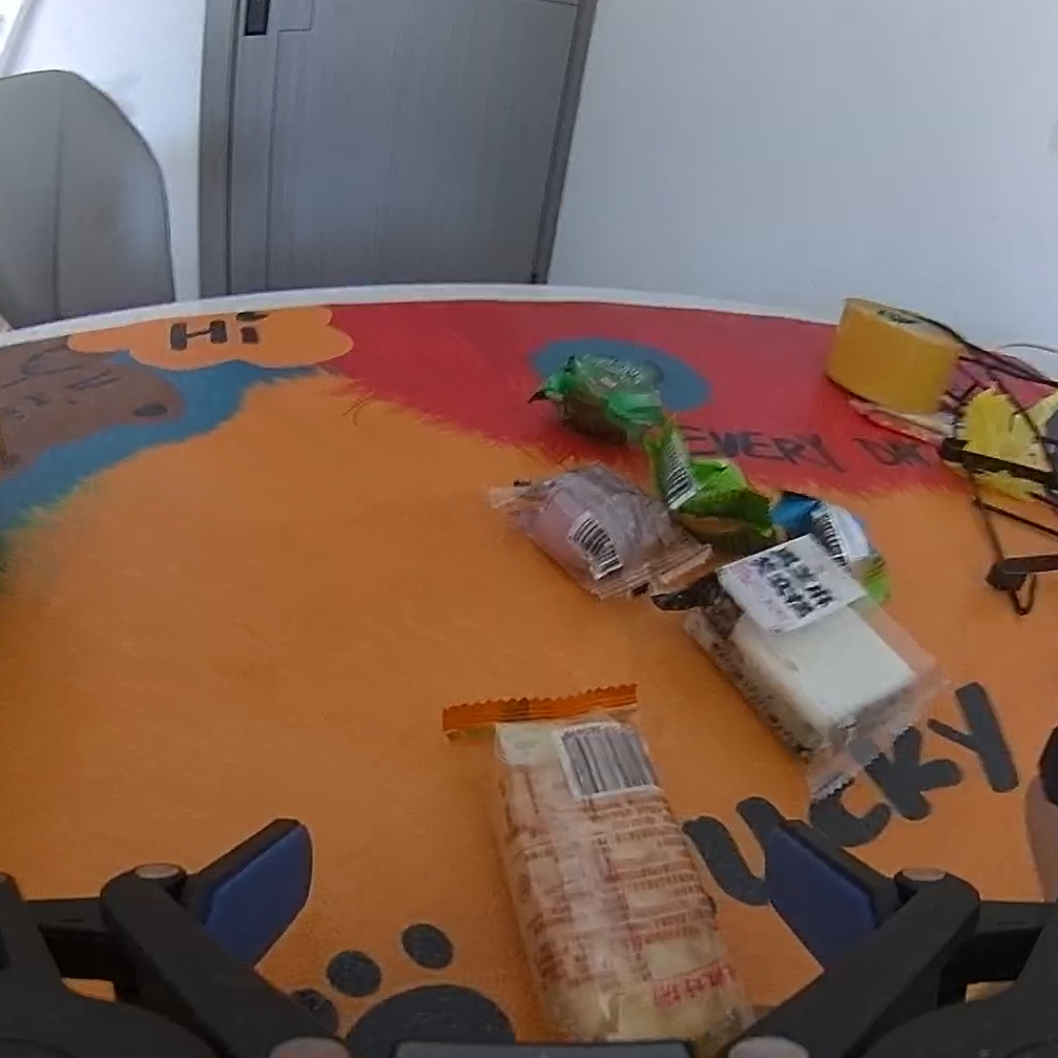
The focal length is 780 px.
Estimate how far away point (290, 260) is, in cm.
163.1
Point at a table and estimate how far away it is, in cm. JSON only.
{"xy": [232, 613], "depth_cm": 22.7}
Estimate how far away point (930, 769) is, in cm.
22.3
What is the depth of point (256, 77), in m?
1.285
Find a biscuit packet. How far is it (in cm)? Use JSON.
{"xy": [612, 874], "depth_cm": 15.5}
